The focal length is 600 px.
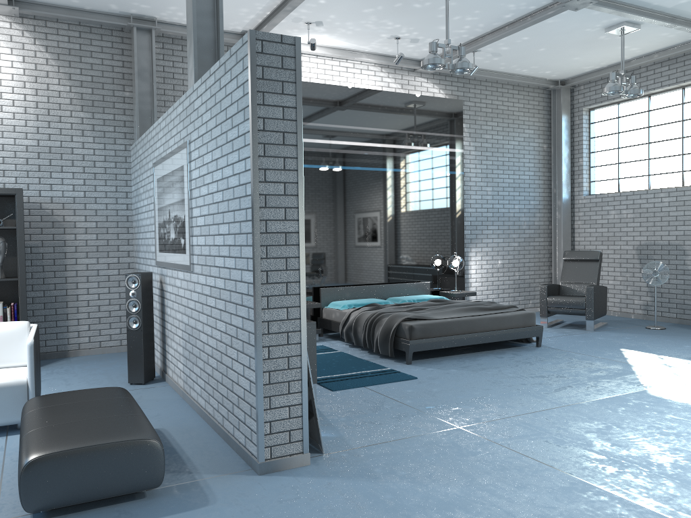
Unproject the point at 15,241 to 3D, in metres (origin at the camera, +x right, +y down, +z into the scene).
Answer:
(-3.61, -0.19, 6.56)

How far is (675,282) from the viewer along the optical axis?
29.0 ft

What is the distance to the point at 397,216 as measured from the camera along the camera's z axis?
29.3 feet

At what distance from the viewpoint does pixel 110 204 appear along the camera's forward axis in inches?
284

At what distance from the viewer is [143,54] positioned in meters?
7.14

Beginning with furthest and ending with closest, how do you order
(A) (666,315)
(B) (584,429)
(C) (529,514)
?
(A) (666,315)
(B) (584,429)
(C) (529,514)

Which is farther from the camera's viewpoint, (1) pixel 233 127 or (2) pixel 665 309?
(2) pixel 665 309

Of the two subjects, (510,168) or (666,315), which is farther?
(510,168)

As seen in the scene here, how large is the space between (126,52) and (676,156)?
7868 millimetres

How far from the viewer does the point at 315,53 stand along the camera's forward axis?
8200 mm

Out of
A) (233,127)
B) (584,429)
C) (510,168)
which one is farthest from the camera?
(510,168)

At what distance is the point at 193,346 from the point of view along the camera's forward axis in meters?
4.73

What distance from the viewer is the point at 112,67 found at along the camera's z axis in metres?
7.19

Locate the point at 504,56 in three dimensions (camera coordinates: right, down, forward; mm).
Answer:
(2364, -3006, 8901)

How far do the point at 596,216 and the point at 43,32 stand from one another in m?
8.51

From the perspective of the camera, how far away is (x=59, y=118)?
22.7 feet

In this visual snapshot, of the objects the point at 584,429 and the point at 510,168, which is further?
the point at 510,168

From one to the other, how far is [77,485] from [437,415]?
99.3 inches

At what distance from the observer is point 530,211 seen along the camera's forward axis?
1037 cm

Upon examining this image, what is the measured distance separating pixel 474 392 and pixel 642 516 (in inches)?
90.9

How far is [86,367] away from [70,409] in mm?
3148

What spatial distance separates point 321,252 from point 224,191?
455 cm

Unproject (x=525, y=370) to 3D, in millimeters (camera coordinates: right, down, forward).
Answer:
(1778, 1104, 5918)
